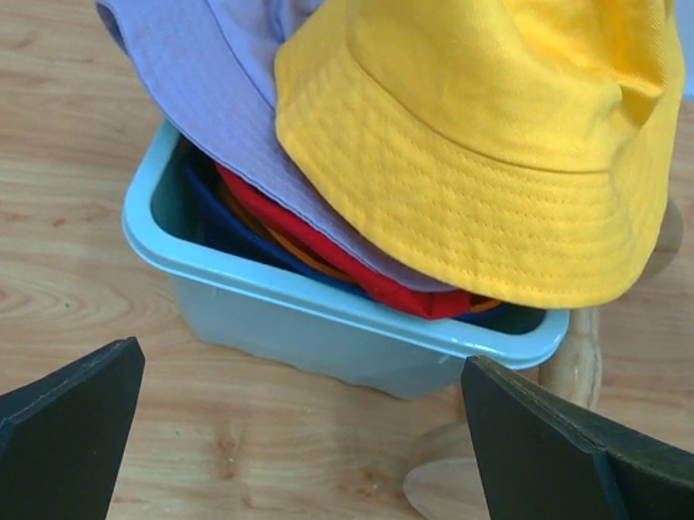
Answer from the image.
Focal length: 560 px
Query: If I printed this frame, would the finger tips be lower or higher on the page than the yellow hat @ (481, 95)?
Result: Lower.
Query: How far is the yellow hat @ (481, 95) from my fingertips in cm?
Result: Approximately 10.7 cm.
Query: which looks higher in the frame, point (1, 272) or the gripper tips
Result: Point (1, 272).
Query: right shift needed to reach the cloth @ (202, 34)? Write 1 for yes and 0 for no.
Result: 0
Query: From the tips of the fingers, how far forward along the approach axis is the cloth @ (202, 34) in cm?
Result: Approximately 17.2 cm.
